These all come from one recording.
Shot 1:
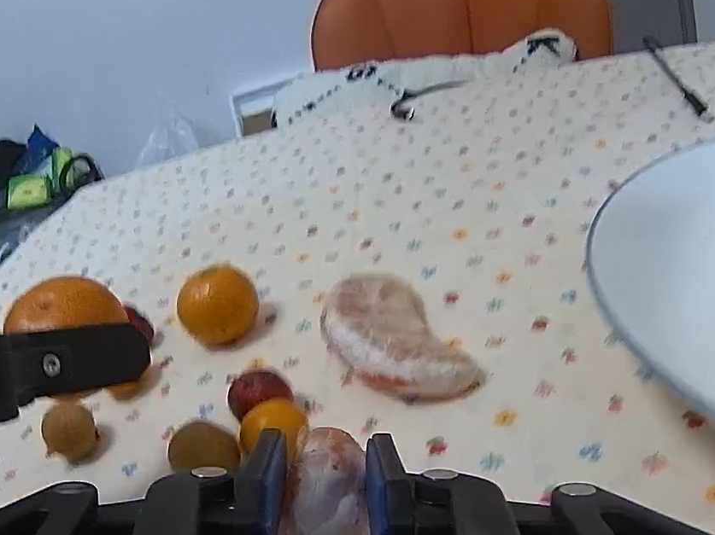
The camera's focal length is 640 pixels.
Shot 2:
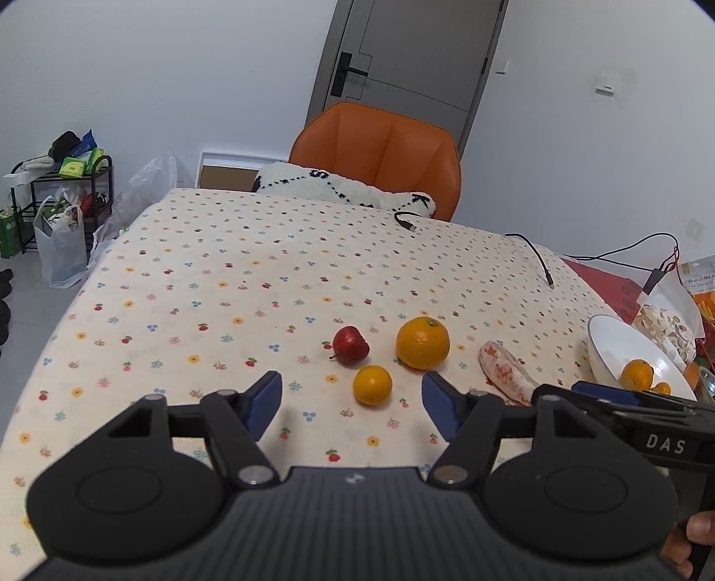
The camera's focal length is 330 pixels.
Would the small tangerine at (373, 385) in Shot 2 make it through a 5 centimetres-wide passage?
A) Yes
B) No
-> A) Yes
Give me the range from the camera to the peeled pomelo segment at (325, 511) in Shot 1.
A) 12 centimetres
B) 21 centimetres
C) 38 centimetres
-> A) 12 centimetres
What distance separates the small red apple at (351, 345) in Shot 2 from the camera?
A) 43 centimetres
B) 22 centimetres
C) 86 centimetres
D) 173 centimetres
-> B) 22 centimetres
